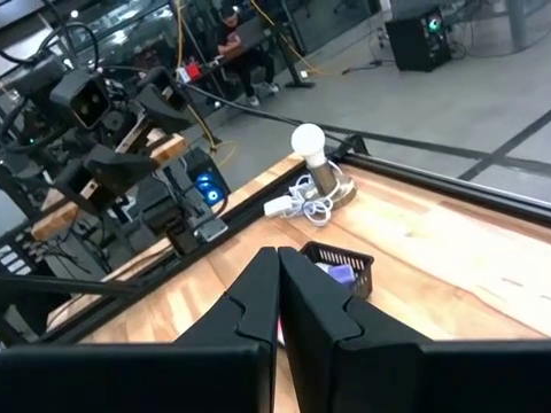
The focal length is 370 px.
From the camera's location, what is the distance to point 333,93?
3.990 m

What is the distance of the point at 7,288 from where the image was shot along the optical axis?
604 millimetres

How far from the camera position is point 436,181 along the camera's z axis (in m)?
0.602

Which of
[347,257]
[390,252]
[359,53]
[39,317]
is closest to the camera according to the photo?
[347,257]

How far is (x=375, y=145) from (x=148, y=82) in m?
2.423

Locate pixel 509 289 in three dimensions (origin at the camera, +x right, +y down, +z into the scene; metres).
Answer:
(0.250, 0.089, 0.417)

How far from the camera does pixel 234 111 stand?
4.545 meters

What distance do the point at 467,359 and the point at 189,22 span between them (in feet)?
14.367

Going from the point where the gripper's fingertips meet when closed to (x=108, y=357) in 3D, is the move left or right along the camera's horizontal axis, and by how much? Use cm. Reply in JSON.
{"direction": "left", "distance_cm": 1.8}

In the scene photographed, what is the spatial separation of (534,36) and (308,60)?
2292 millimetres

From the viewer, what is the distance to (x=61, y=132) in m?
0.421

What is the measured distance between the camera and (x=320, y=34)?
14.810 feet

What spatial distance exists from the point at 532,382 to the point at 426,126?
2772 mm

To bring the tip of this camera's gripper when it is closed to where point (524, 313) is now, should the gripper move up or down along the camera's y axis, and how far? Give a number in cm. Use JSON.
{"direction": "down", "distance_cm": 8.9}

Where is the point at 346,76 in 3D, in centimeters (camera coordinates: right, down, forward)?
(78.3, -146.1, 424.9)

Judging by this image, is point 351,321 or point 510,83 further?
point 510,83

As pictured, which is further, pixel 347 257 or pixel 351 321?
pixel 347 257

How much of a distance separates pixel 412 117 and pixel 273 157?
1.097m

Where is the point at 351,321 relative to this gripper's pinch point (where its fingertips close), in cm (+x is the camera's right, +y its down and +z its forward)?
(1.0, 0.1, -4.4)

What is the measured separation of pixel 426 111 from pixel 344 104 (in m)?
0.962

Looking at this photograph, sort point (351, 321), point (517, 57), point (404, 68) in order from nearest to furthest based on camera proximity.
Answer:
1. point (351, 321)
2. point (517, 57)
3. point (404, 68)

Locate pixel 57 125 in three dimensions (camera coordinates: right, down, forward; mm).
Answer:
(-255, -95, 418)

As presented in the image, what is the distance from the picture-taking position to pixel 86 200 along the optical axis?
1.262 feet

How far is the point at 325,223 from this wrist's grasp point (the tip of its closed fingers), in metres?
0.558

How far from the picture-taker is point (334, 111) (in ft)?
11.602

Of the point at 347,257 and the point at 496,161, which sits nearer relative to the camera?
the point at 347,257

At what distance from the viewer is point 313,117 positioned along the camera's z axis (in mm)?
3631
